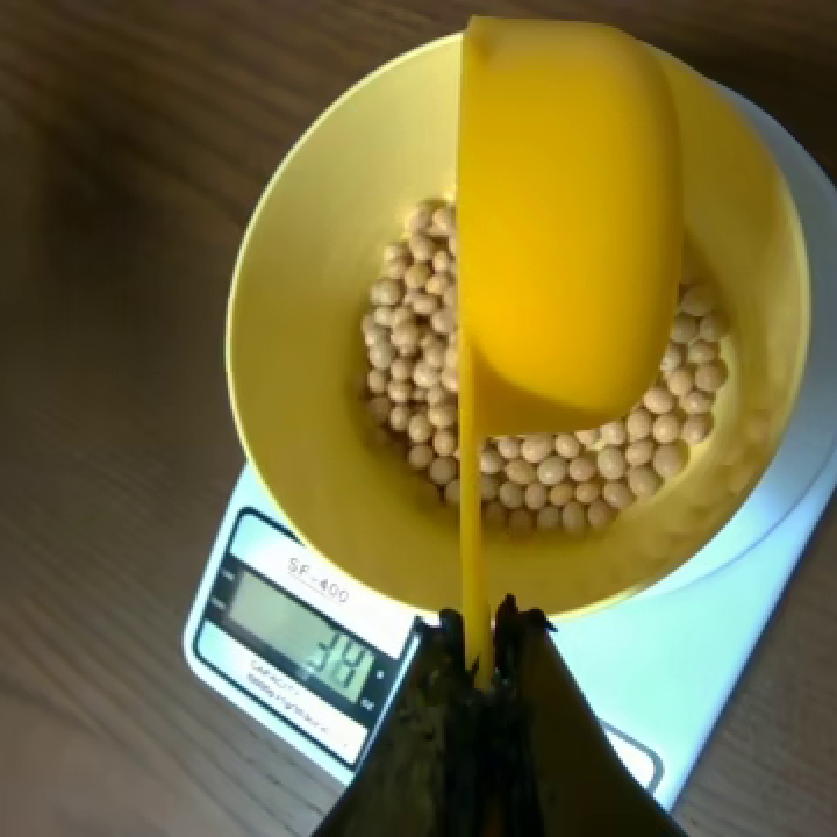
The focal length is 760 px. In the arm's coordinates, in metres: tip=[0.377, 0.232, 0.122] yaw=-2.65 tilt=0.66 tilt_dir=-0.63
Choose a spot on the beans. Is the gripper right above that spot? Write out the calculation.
Beans: pixel (528, 468)
Where the gripper would land: (595, 612)
Gap right in the picture ≈ -0.012 m
Gap up in the picture ≈ 0.036 m
Picture right, in the arm's axes = (cos(yaw), sin(yaw)) = (cos(-2.65), sin(-2.65)) = (-0.882, -0.472)
Picture up, in the arm's axes = (-sin(yaw), cos(yaw)) = (0.472, -0.882)
Move = gap right × picture right + gap up × picture up = -0.012 × (-0.882, -0.472) + 0.036 × (0.472, -0.882) = (0.028, -0.026) m
Target = tip + move = (0.377, 0.232) + (0.028, -0.026) = (0.405, 0.206) m
Distance to move = √(0.028² + (-0.026)²) = 0.038 m
Lined up (within 0.02 m)? 0.038 ≥ 0.02, so no
